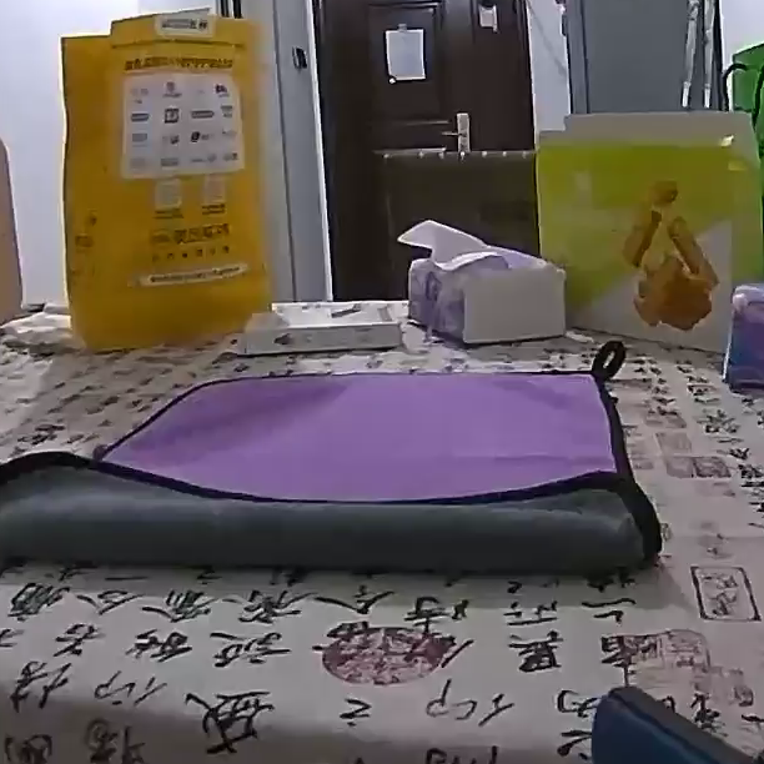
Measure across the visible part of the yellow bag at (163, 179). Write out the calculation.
Real size ~ 18.4 cm
Opposite edges: (65, 186), (259, 174)
Size in pixels = sqrt((259 - 65)**2 + (186 - 174)**2) = 194 px
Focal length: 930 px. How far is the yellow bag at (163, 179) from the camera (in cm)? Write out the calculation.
Distance = focal length * real size / size in pixels = 930 * 18.4 / 194 = 88.2 cm
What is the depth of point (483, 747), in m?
0.252
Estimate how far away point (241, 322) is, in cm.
89.2
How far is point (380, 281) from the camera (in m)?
5.194
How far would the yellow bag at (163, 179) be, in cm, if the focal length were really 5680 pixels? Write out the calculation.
Distance = focal length * real size / size in pixels = 5680 * 18.4 / 194 = 538.7 cm
